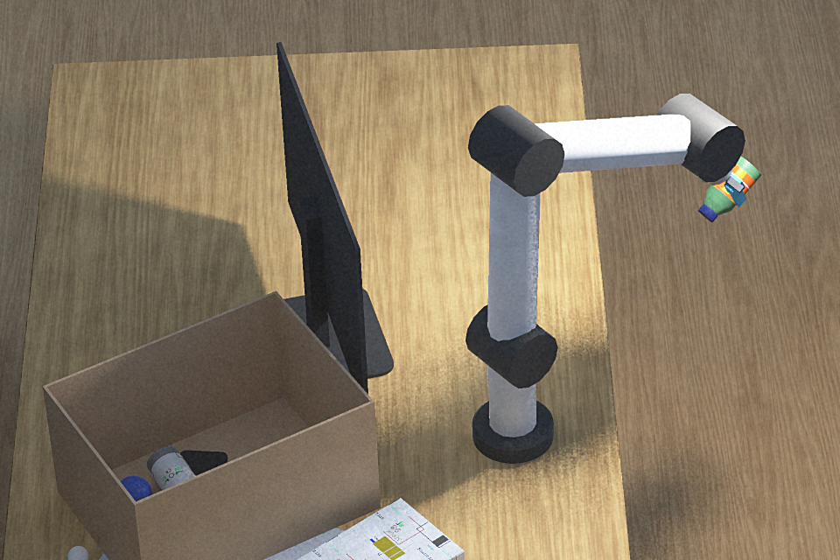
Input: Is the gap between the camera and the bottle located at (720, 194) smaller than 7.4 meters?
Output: Yes.
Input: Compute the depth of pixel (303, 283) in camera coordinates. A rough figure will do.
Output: Roughly 5.4 meters.
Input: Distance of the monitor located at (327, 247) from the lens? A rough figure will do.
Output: It's about 5.1 meters away.
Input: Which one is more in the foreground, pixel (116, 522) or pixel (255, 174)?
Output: Pixel (116, 522) is the nearer one.
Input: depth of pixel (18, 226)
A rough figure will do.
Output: 6.6 meters or so.
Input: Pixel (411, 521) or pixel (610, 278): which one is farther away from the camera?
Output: Pixel (610, 278) is further.
